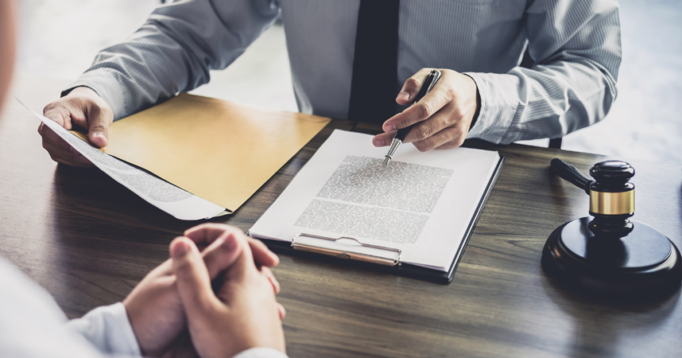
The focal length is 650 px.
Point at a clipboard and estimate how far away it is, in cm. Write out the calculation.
Position in the image: (381, 262)
Opposite edges: (249, 235), (470, 235)
Size in pixels = 470 − 249 = 221 px
Actual size ≈ 20.5 cm
Depth = focal length × actual size / size in pixels = 650 × 20.5 / 221 = 60.3 cm
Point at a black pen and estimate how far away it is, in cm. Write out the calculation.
Position in the image: (407, 129)
Opposite edges: (383, 166), (437, 70)
Size in pixels = √((437 − 383)² + (166 − 70)²) = 110 px
Actual size ≈ 12.9 cm
Depth = focal length × actual size / size in pixels = 650 × 12.9 / 110 = 76.2 cm
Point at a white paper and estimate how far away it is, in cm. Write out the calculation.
Position in the image: (382, 199)
Opposite edges: (264, 213), (483, 193)
Size in pixels = √((483 − 264)² + (213 − 193)²) = 220 px
Actual size ≈ 23.1 cm
Depth = focal length × actual size / size in pixels = 650 × 23.1 / 220 = 68.3 cm
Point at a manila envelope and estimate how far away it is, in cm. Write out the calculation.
Position in the image: (211, 144)
Opposite edges: (80, 136), (312, 138)
Size in pixels = √((312 − 80)² + (138 − 136)²) = 232 px
Actual size ≈ 28.8 cm
Depth = focal length × actual size / size in pixels = 650 × 28.8 / 232 = 80.7 cm
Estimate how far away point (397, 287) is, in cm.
58.0
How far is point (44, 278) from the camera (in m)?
0.60
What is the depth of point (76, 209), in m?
0.70
